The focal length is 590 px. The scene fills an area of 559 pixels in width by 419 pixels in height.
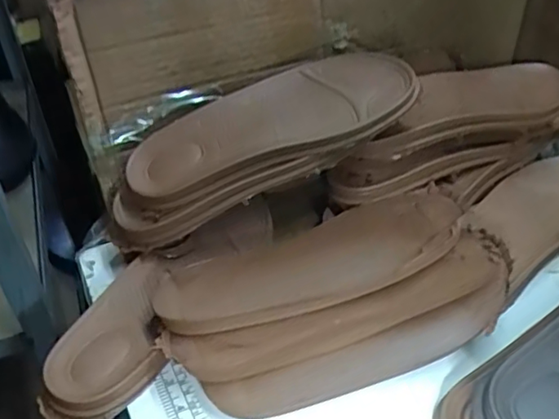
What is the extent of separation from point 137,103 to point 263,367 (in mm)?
293

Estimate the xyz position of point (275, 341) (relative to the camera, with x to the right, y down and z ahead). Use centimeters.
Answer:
(-0.3, 9.9, 44.5)

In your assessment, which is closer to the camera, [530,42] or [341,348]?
[341,348]

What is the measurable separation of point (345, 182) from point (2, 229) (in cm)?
33.2

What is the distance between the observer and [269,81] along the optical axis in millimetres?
570

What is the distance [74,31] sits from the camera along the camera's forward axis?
543 millimetres

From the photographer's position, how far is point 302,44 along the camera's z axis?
61.3 centimetres

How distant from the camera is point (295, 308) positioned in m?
0.45

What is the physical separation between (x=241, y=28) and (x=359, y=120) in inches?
6.18

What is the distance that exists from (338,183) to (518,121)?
194mm

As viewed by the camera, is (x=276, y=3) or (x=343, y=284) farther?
(x=276, y=3)

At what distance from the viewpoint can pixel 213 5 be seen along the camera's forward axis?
1.810 ft

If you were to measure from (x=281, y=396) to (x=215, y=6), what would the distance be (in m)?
0.35

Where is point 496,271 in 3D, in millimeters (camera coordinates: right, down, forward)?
(179, 51, 486)

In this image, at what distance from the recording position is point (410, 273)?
0.46 metres

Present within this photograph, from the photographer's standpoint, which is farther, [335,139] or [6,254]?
[6,254]

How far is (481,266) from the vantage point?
1.588 feet

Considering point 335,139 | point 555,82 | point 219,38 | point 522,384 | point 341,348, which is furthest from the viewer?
point 555,82

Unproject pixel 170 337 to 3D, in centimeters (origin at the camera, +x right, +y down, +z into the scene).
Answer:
(-8.5, 10.0, 45.7)

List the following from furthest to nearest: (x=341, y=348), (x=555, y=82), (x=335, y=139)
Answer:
(x=555, y=82), (x=335, y=139), (x=341, y=348)

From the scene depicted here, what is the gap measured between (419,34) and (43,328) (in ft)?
1.79

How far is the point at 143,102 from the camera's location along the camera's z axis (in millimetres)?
584

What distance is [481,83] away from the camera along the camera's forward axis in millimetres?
631
